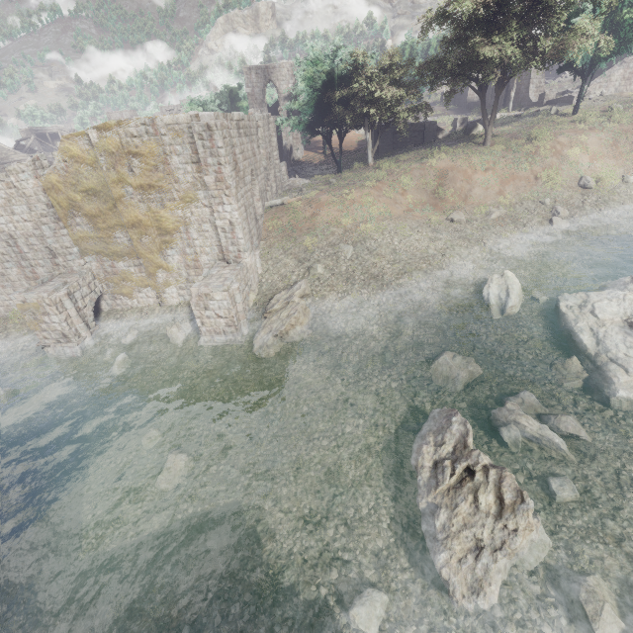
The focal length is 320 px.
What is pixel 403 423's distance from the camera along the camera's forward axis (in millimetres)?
11383

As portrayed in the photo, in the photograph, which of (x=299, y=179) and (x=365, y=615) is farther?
(x=299, y=179)

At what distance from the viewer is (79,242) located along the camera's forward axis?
17594 mm

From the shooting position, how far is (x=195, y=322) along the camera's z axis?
17953 mm

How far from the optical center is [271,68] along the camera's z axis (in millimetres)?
37562

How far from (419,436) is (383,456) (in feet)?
4.74

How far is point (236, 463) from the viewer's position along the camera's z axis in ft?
36.9

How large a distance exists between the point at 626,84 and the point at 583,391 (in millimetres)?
41260

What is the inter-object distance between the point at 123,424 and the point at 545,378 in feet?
57.0

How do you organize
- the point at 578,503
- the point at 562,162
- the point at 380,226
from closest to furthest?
the point at 578,503
the point at 380,226
the point at 562,162

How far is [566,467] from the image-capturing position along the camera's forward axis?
9.43m

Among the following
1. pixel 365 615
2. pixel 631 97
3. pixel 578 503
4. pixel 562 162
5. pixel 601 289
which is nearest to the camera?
pixel 365 615

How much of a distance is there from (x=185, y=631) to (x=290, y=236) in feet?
62.8

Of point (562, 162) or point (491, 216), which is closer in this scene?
point (491, 216)

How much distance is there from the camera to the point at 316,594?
7.81 meters

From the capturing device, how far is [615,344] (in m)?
11.9

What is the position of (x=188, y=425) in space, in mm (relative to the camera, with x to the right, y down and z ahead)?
(-5255, 4484, 12984)

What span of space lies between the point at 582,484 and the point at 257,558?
9.36 metres

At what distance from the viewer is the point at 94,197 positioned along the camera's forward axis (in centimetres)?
1623

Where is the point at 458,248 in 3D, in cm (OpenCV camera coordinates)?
(892, -426, 1989)

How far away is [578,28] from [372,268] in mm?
22245

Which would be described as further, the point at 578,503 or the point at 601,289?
the point at 601,289

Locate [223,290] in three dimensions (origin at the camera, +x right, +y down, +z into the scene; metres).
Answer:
(-4.38, -1.23, 14.82)
